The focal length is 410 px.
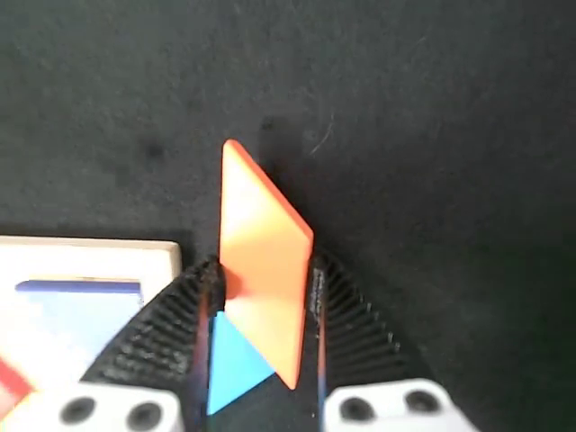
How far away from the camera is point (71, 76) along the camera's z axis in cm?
13.1

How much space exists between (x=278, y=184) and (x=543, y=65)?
0.273 ft

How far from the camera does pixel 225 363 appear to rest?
0.143 metres

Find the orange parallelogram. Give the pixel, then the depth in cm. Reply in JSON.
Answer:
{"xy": [262, 211], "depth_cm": 11.5}

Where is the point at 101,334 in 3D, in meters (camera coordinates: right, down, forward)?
(-0.065, 0.045, 0.147)

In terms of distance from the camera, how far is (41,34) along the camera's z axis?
0.129m

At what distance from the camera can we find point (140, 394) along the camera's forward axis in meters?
0.076

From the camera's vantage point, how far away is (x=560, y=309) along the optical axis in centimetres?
13.3

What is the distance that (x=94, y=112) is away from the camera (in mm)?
133

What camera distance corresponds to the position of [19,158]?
0.461ft

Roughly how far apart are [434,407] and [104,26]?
133 millimetres

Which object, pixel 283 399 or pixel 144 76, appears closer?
pixel 144 76

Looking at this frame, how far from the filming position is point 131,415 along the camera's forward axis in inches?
2.87

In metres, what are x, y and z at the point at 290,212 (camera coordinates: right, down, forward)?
(0.002, 0.001, 0.115)

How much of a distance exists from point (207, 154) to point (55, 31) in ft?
0.197

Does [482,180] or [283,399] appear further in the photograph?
[283,399]

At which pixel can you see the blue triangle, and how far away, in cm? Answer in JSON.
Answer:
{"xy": [236, 361], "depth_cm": 14.2}

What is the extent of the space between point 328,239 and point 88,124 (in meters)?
0.087

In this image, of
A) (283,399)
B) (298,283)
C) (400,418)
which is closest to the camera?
(400,418)
